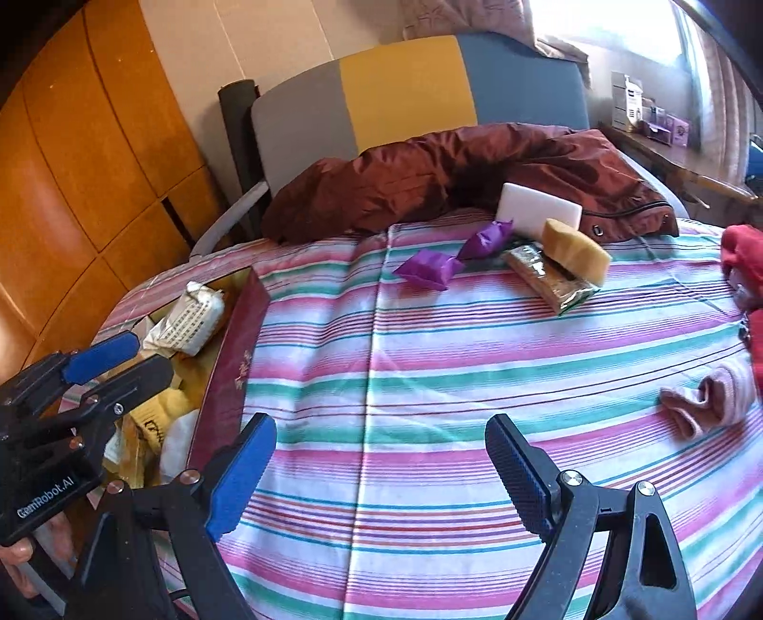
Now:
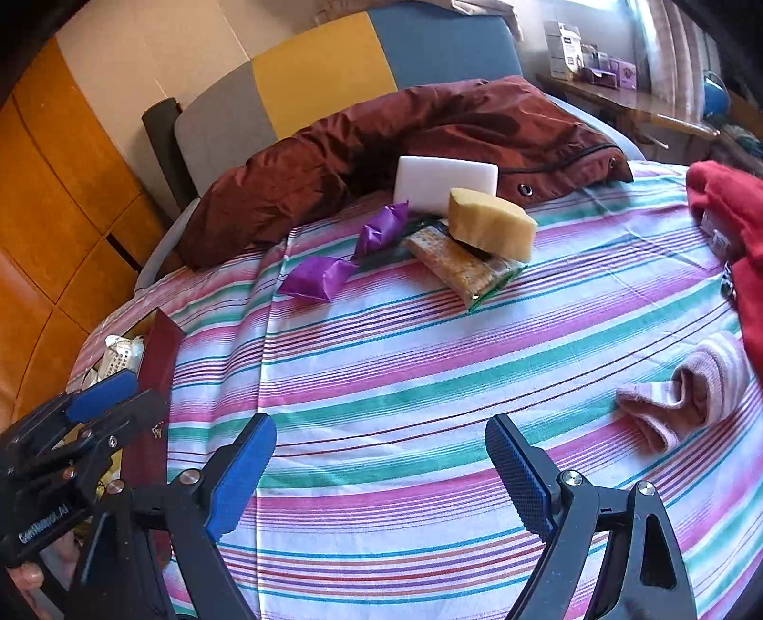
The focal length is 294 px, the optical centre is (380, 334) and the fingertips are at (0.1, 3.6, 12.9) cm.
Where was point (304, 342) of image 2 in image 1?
[416, 320]
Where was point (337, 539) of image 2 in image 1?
[448, 490]
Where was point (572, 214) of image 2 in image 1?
[630, 256]
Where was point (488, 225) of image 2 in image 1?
[577, 252]
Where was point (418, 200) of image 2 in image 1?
[517, 222]
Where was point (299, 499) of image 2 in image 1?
[411, 454]
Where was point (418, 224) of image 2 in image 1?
[514, 242]
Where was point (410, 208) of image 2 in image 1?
[513, 227]
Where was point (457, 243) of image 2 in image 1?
[550, 262]
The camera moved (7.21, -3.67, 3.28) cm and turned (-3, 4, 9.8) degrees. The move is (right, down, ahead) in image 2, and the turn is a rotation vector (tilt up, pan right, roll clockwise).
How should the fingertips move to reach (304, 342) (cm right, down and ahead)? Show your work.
Match in image 1: (416, 320)
Lens distortion: small
With the camera's turn undone = (416, 320) rotated by (3, -4, -9.8) degrees = (391, 301)
Disparity in x = 391 - 304 = 87 px
Pixels from centre = 391 - 380 = 11 px
Depth = (focal length * move right - pixels from centre * move ahead) / disparity = (294 * 7.21 - 11 * 3.28) / 87 = (2119.74 - 36.08) / 87 = 2083.66 / 87 = 24.0 cm
Right of the camera = (x - centre x) * depth / focal length = (304 - 380) * 24.0 / 294 = -6.2 cm
Down from the camera = (y - centre y) * depth / focal length = (342 - 334) * 24.0 / 294 = 0.7 cm
Offset = (right, down, depth) - fingertips = (-6.2, 0.7, 24.0) - (0.1, 3.6, 12.9) = (-6.3, -2.9, 11.1) cm
Would closing now pinch that exact spot? no
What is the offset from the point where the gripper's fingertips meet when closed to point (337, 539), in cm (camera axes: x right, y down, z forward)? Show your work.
Match in image 1: (448, 490)
Lens distortion: too large to triangulate
Depth by eye ≈ 14.0 cm
Right of the camera ≈ -2.5 cm
Down from the camera ≈ 12.0 cm
Offset = (right, down, depth) - fingertips = (-2.5, 12.0, 14.0) - (0.1, 3.6, 12.9) = (-2.6, 8.4, 1.1) cm
Would closing now pinch that exact spot? no
